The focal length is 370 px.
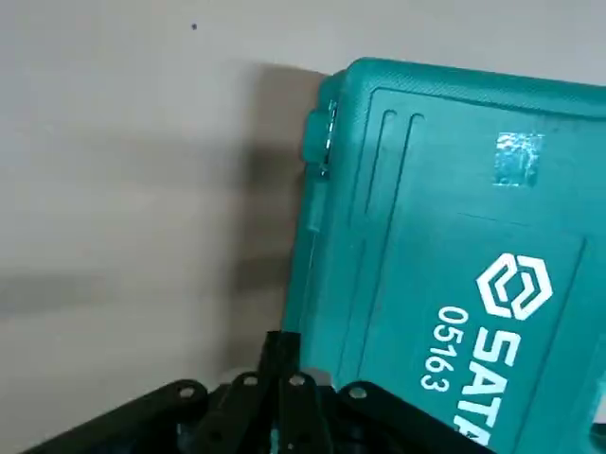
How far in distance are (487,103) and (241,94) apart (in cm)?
16.0

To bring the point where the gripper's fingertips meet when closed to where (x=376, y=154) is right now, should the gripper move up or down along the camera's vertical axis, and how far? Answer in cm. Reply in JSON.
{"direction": "up", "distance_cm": 8.6}

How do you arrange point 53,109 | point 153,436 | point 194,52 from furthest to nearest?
point 194,52
point 53,109
point 153,436

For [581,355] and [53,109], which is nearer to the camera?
[581,355]

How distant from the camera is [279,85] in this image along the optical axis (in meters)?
0.267

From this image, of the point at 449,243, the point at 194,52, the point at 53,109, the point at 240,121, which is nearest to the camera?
the point at 449,243

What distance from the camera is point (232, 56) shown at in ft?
0.801

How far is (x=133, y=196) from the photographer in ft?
0.772

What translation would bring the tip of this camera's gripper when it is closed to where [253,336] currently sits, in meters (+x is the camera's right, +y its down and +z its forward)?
(-0.036, 0.039, 0.159)

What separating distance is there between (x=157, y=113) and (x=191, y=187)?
52 millimetres

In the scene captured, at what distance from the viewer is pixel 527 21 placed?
389mm

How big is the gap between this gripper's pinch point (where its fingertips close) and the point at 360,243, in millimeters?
60

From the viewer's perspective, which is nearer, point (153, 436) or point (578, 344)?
point (153, 436)

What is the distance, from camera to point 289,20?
0.257 meters

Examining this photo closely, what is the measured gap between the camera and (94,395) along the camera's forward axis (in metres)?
0.256

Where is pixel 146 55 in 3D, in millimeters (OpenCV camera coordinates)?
(-95, -106, 218)

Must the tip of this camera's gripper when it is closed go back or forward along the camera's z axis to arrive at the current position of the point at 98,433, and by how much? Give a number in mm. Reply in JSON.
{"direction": "back", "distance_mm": 70}

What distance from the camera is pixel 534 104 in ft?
0.527

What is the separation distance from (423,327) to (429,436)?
9.9cm

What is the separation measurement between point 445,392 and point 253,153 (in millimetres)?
197

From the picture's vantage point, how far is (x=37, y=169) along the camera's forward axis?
20.5cm

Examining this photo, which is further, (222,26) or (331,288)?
(222,26)

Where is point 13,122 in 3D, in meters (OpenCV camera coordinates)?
(-0.156, -0.059, 0.195)

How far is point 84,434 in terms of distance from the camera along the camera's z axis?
0.281 ft

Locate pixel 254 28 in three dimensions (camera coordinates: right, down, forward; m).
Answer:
(-0.034, -0.138, 0.247)

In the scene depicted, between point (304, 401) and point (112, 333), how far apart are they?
0.205m

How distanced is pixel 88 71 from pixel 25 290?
13.5cm
